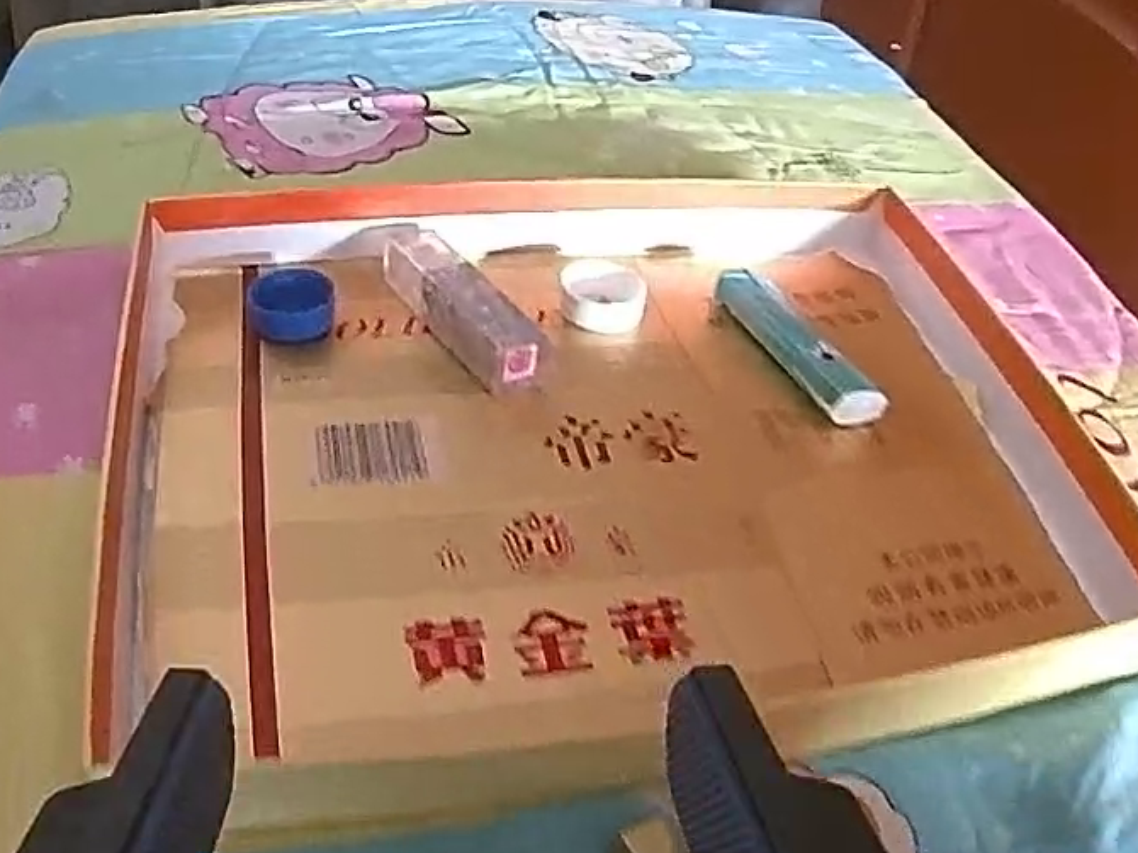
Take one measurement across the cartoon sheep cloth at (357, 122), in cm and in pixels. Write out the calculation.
Real size ≈ 11.4 cm
Edges: (211, 135), (448, 115)
Apparent size = sqrt((448 - 211)^2 + (135 - 115)^2) = 238 px
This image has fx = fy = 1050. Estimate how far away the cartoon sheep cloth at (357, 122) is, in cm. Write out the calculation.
Distance = focal length * real size / apparent size = 1050 * 11.4 / 238 = 50.3 cm
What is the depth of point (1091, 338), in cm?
39.7
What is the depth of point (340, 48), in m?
0.559
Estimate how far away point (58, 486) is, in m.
0.297
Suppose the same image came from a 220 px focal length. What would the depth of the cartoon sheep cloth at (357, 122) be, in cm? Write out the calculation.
Distance = focal length * real size / apparent size = 220 * 11.4 / 238 = 10.5 cm
